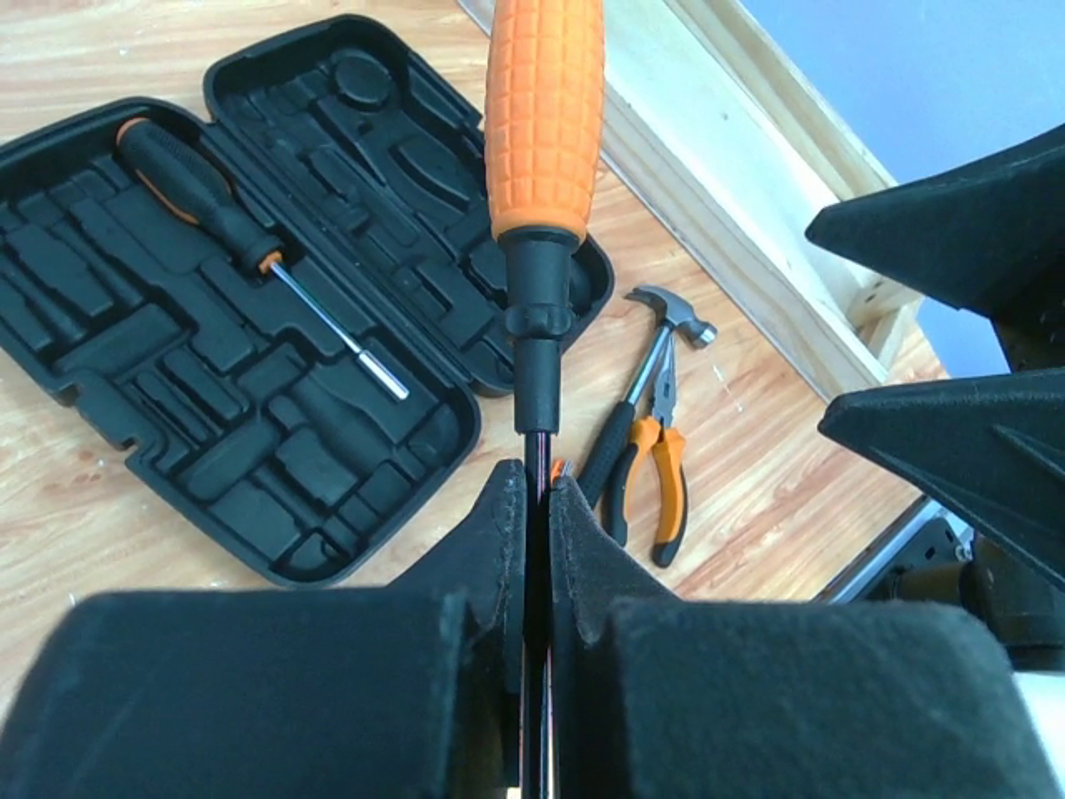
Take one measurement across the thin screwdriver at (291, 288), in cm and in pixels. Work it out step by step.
True size ~ 19.7 cm
Opposite edges: (125, 122), (402, 398)
Size in pixels = sqrt((402 - 125)**2 + (398 - 122)**2) = 391 px
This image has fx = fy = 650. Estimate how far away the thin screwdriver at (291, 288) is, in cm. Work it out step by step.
Distance from the camera = focal length * true size / size in pixels = 650 * 19.7 / 391 = 32.7 cm
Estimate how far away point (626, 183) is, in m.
0.53
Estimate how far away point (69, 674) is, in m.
0.03
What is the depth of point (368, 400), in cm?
35.3
